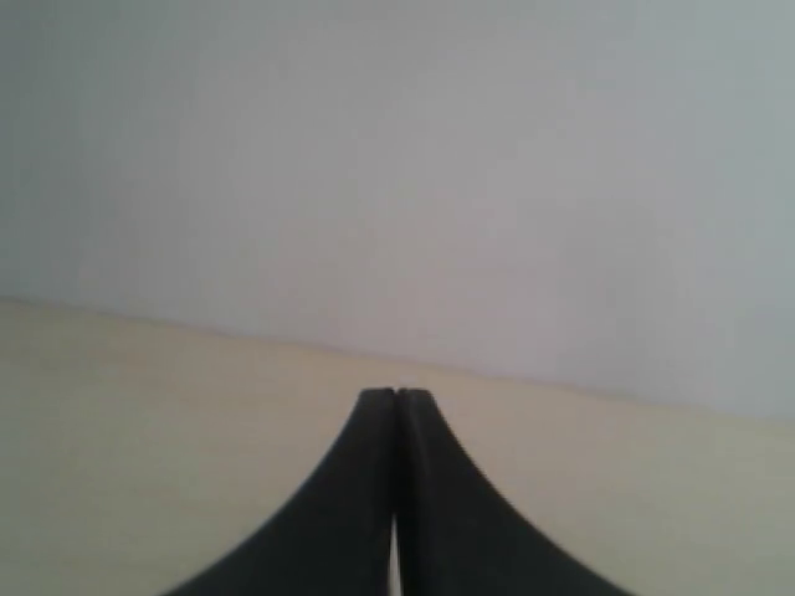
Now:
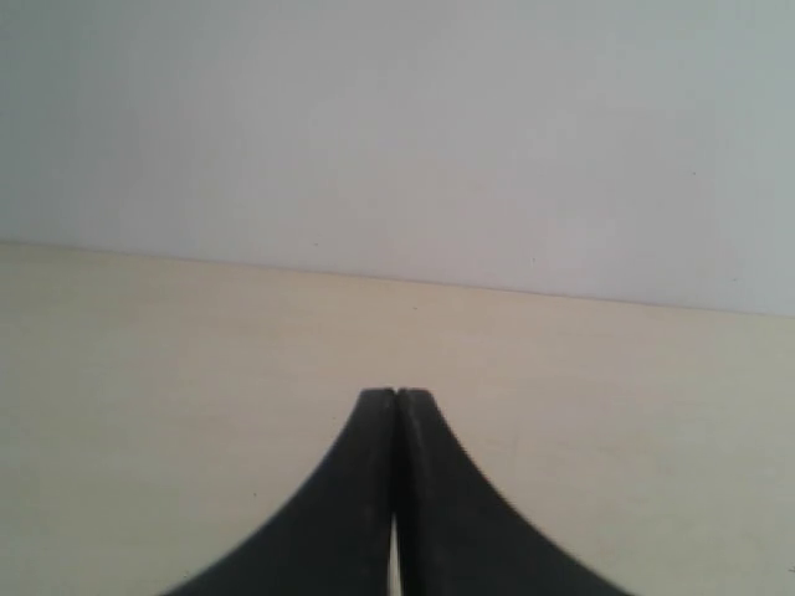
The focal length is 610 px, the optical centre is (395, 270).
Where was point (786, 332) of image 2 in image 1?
[717, 429]
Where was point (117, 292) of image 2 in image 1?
[60, 346]
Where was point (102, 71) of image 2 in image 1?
[74, 126]
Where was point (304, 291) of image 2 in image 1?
[255, 357]
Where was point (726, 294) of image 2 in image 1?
[662, 388]
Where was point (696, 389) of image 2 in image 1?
[631, 482]
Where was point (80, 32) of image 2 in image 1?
[56, 88]
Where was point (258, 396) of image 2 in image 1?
[197, 467]
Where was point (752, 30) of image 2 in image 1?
[690, 147]
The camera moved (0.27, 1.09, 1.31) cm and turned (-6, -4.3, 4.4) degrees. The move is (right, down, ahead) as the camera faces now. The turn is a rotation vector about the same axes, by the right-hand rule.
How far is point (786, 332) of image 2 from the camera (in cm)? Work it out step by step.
Same point in image 1: (717, 429)
Lens distortion: small
With the camera's turn undone = (717, 429) rotated by (6, 4.3, -4.4) degrees = (780, 341)
Shift in y = 341 - 332 = 9 px, too small to triangulate
Depth: about 71.7 cm
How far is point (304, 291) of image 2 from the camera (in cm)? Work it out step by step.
Same point in image 1: (255, 357)
Lens distortion: small
With the camera's turn undone = (255, 357) rotated by (6, 4.3, -4.4) degrees = (308, 300)
Shift in y = 300 - 291 = 9 px, too small to triangulate
Depth: about 65.7 cm
